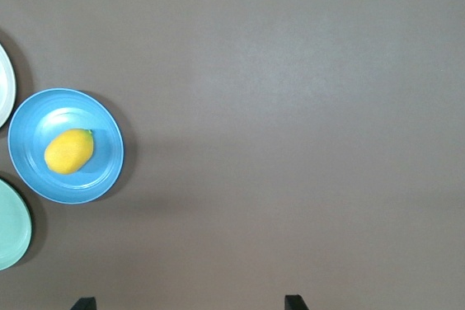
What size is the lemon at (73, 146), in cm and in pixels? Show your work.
True size: about 8.7 cm
Edges: (49, 168), (90, 133)
Apparent size = sqrt((90 - 49)^2 + (168 - 133)^2) = 54 px
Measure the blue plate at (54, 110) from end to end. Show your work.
True size: about 19.9 cm
Edges: (66, 88), (66, 203)
Apparent size = 203 - 88 = 115 px
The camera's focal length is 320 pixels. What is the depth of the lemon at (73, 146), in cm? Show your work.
Depth = focal length * true size / apparent size = 320 * 8.7 / 54 = 51.6 cm
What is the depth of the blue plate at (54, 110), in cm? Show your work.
Depth = focal length * true size / apparent size = 320 * 19.9 / 115 = 55.4 cm
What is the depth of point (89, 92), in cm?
54.9
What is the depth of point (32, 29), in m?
0.53
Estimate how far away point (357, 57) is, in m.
0.52
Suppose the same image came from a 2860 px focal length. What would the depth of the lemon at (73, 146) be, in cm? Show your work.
Depth = focal length * true size / apparent size = 2860 * 8.7 / 54 = 460.8 cm
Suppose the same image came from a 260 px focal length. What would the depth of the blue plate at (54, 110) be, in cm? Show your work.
Depth = focal length * true size / apparent size = 260 * 19.9 / 115 = 45.0 cm
